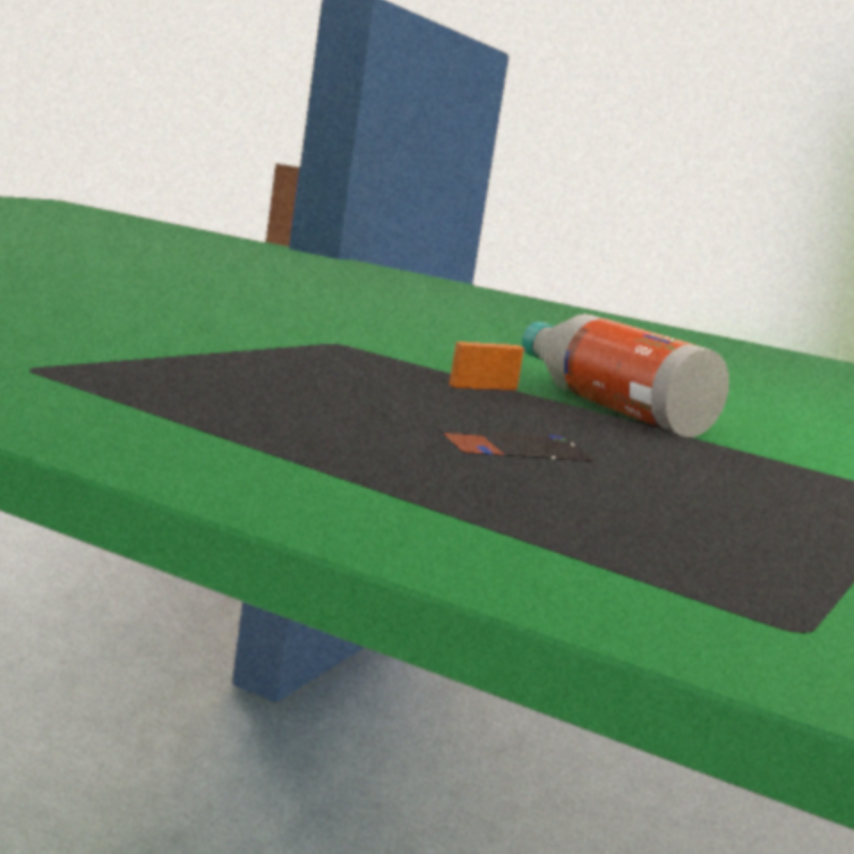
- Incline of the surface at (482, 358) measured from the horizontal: 90°
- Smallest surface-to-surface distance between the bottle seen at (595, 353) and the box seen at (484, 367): 2 cm
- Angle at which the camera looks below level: 13°
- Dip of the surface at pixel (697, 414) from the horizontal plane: 90°
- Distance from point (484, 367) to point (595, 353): 8 cm
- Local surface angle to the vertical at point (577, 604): 90°
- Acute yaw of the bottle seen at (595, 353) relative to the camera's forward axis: 36°
